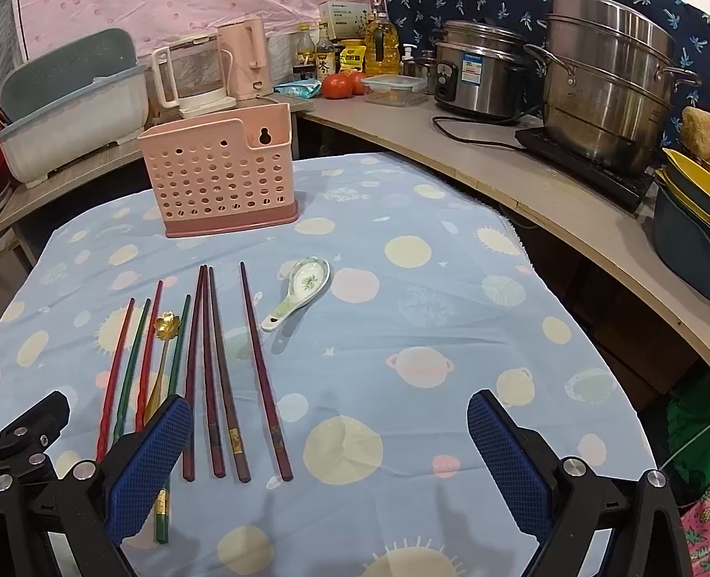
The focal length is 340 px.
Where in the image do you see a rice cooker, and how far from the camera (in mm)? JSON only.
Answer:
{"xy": [479, 73], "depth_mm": 662}

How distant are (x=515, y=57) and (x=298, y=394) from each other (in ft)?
2.847

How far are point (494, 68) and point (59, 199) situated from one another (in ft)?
3.421

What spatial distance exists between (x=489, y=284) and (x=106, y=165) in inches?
28.20

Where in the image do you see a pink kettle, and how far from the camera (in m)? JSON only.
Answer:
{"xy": [247, 60], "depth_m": 0.742}

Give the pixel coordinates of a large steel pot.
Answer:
[603,87]

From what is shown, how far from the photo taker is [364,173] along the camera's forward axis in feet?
1.803

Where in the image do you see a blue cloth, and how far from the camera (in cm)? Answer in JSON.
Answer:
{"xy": [438, 318], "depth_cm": 30.5}

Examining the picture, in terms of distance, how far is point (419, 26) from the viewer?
1000 millimetres

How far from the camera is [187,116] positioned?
675 millimetres

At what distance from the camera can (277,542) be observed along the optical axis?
0.526ft

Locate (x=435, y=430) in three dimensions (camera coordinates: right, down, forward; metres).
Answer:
(0.059, 0.100, 0.223)

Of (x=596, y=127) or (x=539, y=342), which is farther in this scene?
(x=596, y=127)

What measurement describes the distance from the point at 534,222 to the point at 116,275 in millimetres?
554

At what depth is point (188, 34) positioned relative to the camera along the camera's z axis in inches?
28.60

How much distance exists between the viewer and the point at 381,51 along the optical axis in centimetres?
86.4

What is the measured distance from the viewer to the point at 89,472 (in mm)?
55

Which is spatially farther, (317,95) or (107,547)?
(317,95)

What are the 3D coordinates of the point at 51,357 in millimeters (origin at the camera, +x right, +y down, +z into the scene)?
(-323, 70, 250)

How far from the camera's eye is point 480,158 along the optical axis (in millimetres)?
545

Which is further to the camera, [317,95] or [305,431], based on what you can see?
[317,95]
